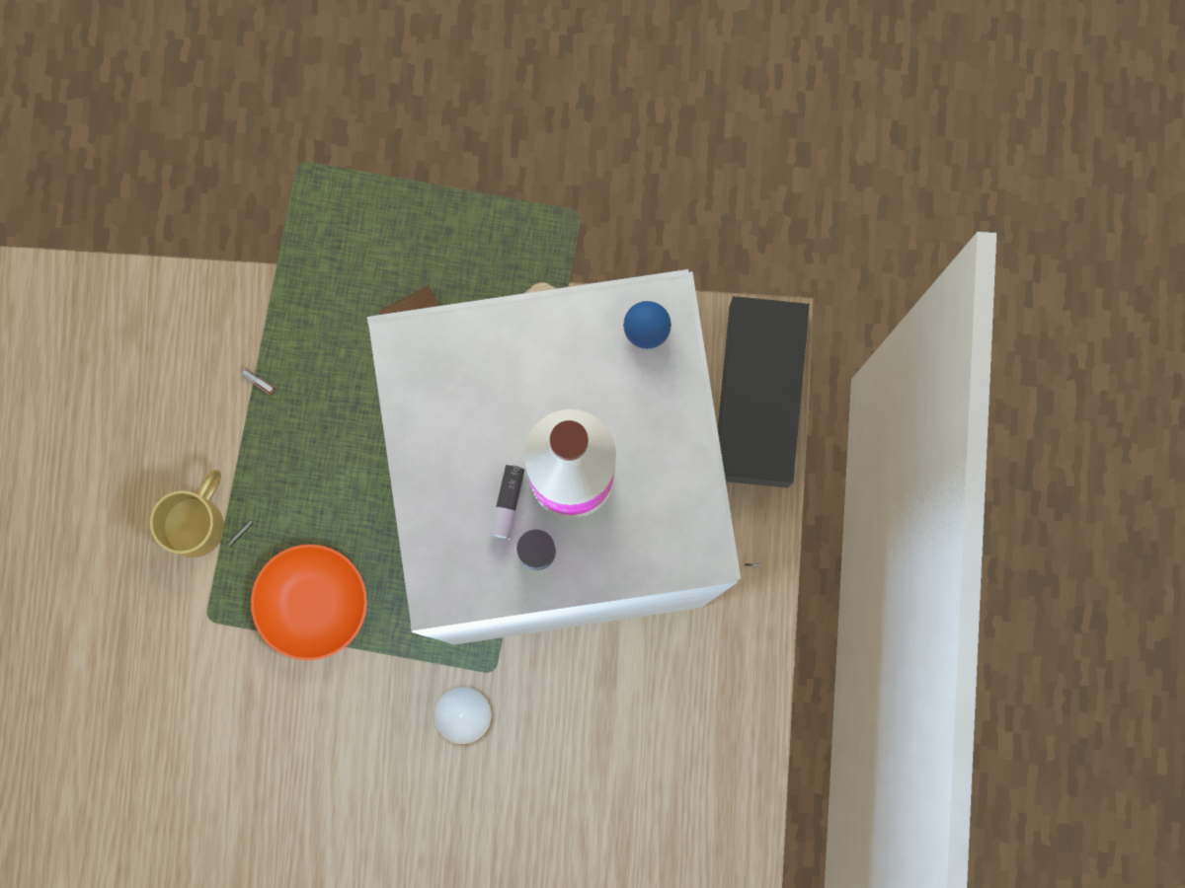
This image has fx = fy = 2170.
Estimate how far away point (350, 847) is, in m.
2.557
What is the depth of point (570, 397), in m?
1.982
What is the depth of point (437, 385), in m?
1.983
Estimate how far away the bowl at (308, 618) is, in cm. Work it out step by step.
Real size ≈ 13.5 cm
Edges: (308, 545), (308, 659)
Size in the image = 659 − 545 = 114 px
Depth = focal length × real size / size in the image = 2170 × 13.5 / 114 = 257.0 cm
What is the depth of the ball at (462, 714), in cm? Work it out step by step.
Real size ≈ 6.5 cm
Edges: (462, 687), (462, 743)
Size in the image = 743 − 687 = 56 px
Depth = focal length × real size / size in the image = 2170 × 6.5 / 56 = 251.9 cm
